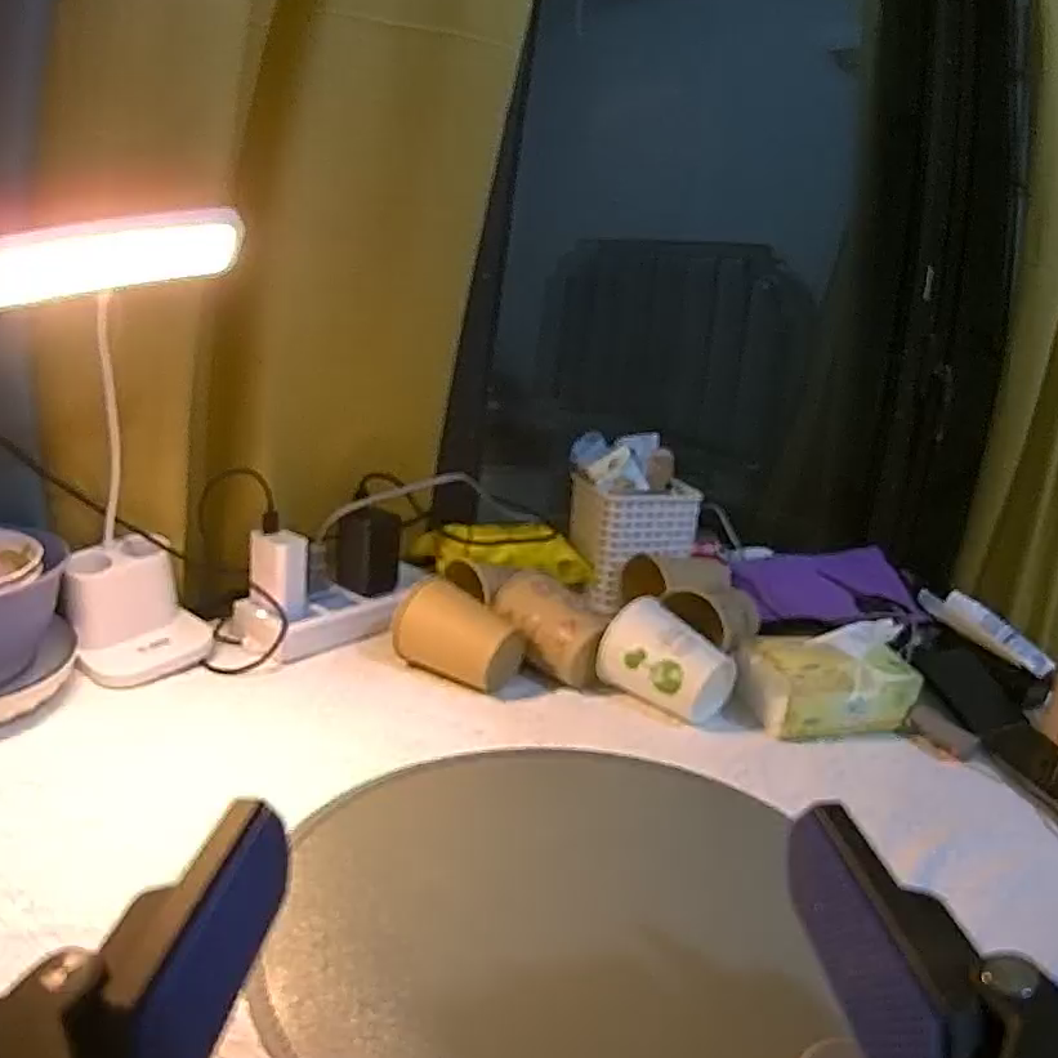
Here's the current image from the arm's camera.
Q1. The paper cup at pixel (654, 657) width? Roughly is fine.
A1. ~6 centimetres.

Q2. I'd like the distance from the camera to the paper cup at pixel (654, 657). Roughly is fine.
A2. ~55 centimetres.

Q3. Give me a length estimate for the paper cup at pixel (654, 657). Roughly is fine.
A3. ~10 centimetres.

